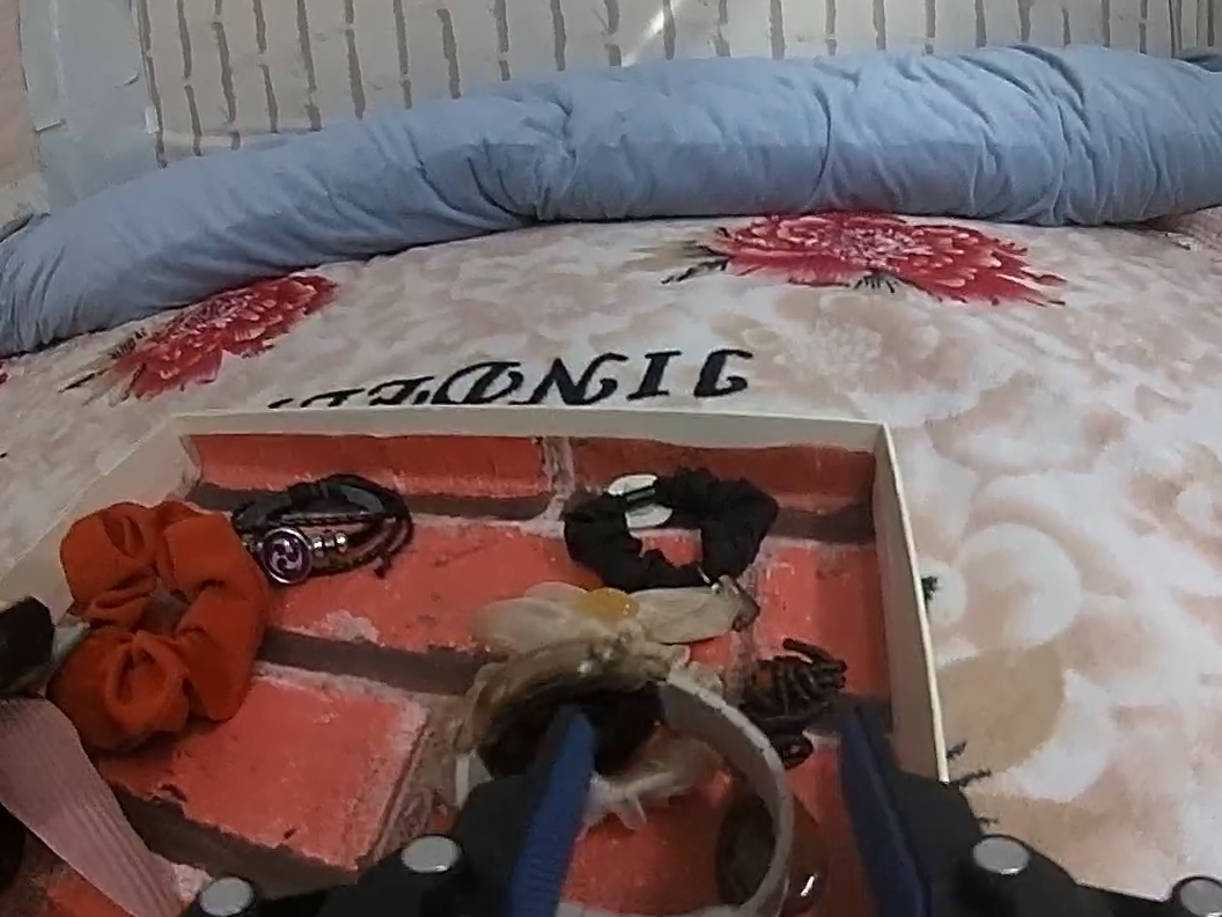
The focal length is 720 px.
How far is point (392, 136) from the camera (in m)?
0.587
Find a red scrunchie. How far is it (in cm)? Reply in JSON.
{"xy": [140, 674], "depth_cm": 15.3}
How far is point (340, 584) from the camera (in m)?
0.227
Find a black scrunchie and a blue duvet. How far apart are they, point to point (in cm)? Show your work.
Black scrunchie: at (731, 512), depth ≈ 23.2 cm
Blue duvet: at (1086, 131), depth ≈ 56.9 cm
Offset in the image plane ≈ 54.8 cm
Depth offset = 56.9 - 23.2 = 33.7 cm
Distance = √(offset in the image plane² + depth offset²) = √(54.8² + 33.7²) = 64.3 cm
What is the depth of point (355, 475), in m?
0.275
